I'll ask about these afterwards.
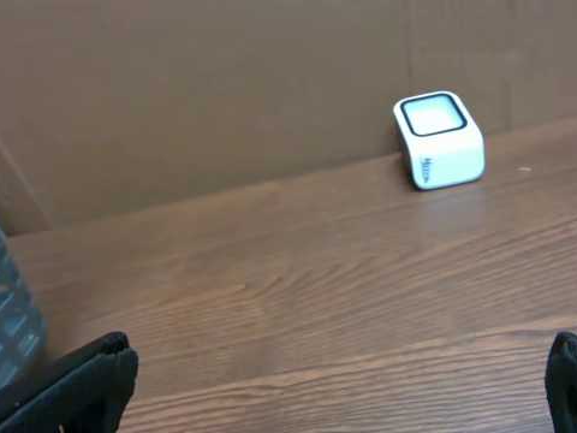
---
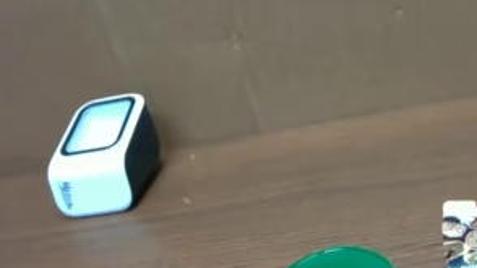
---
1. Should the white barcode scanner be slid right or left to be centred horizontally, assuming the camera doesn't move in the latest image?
Right
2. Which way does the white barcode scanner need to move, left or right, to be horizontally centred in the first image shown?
Left
